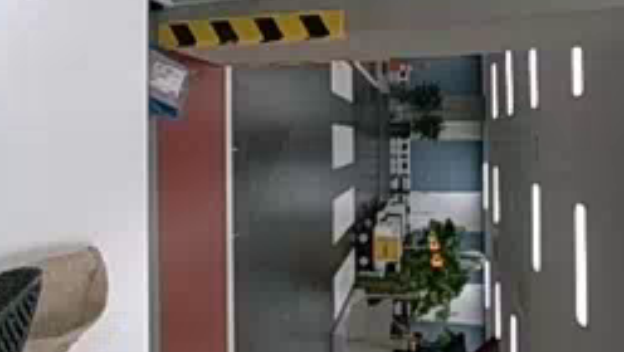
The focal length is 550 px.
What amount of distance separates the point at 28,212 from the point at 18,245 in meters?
0.03

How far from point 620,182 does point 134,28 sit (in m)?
5.22

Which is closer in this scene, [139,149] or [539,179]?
[139,149]

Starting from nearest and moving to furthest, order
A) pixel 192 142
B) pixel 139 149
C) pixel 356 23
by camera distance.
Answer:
1. pixel 139 149
2. pixel 356 23
3. pixel 192 142

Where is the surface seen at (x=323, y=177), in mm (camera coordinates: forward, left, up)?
(6196, -111, -4)

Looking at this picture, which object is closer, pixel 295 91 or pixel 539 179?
pixel 295 91

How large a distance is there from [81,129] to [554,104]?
7.49 meters

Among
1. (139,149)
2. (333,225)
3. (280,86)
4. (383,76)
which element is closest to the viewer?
(139,149)

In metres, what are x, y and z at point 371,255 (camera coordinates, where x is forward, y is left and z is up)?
(9.127, -0.930, -1.267)

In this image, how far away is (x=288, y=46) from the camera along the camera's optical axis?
2.35 meters

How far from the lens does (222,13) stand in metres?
2.17

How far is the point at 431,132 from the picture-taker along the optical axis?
11.32 meters

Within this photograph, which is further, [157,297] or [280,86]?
[280,86]

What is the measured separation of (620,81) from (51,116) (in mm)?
5319

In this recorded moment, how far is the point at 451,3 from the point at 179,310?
1761 millimetres

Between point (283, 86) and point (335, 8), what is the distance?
7.777ft

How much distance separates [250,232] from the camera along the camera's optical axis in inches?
141.87

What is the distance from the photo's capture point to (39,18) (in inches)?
16.32

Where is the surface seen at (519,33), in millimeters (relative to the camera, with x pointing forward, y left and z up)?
(2265, -841, 584)

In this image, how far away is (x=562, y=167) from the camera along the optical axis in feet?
22.62

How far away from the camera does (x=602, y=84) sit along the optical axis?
530.3cm

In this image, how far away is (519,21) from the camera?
6.654ft

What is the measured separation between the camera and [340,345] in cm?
685.2
